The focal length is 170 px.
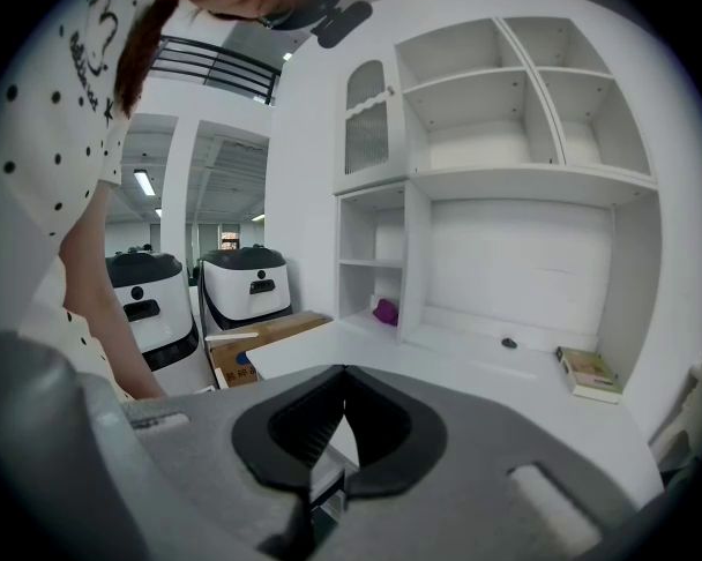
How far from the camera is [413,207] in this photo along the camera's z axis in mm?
475

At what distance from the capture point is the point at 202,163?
1.94 metres

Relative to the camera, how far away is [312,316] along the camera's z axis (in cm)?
99.7

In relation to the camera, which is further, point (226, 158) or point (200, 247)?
point (200, 247)

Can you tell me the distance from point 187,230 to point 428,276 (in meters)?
6.79

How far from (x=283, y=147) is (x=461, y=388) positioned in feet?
6.53

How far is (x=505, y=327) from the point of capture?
1.611 ft

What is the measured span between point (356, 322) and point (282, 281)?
67.0 cm

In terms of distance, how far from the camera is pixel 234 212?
4.32 m

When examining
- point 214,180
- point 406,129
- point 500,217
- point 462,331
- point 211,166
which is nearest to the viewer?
point 406,129

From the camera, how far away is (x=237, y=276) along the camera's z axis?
86.2 cm

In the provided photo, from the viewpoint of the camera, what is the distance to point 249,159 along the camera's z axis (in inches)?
87.87

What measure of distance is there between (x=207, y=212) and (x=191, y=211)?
48.8 cm

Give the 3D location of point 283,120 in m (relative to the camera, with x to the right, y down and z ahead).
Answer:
(-0.668, -1.603, 1.313)

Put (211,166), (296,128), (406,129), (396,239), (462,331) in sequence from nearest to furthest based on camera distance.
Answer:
1. (406,129)
2. (462,331)
3. (396,239)
4. (296,128)
5. (211,166)

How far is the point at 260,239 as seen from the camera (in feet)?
15.52

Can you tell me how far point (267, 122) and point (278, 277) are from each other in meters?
1.89

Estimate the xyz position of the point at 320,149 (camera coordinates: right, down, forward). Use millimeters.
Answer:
(-200, -874, 994)

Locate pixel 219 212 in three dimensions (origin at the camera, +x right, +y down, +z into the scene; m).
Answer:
(-3.889, -2.006, 4.270)

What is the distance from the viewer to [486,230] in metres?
0.51

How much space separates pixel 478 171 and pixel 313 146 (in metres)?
1.14

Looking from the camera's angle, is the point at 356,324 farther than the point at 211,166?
No

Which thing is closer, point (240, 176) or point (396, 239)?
point (396, 239)
